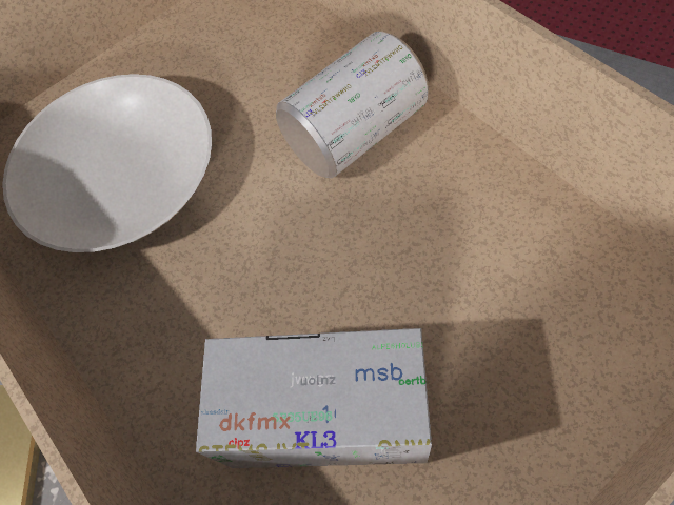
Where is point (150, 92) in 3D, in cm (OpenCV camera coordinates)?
(-17.1, -14.7, 53.4)

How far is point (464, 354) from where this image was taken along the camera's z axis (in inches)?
16.62

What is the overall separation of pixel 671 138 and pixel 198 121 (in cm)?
36.0

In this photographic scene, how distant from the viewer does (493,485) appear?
38.2cm

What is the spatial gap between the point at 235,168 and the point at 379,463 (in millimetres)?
275

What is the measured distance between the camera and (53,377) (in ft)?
1.259

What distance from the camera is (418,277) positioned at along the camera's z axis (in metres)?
0.452

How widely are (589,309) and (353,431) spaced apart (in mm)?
208

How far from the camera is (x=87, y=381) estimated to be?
0.442m

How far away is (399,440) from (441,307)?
139 mm

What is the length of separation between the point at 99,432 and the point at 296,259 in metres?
0.189

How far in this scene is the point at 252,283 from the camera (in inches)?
18.29

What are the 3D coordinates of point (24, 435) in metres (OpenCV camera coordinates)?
(-0.226, 0.132, 0.420)

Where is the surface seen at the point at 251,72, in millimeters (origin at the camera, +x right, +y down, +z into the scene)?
(-83, -175, 566)

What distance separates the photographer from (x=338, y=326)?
441mm

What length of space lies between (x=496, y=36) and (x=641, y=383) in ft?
0.864

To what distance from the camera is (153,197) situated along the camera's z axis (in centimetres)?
50.7

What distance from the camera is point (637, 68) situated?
523 millimetres
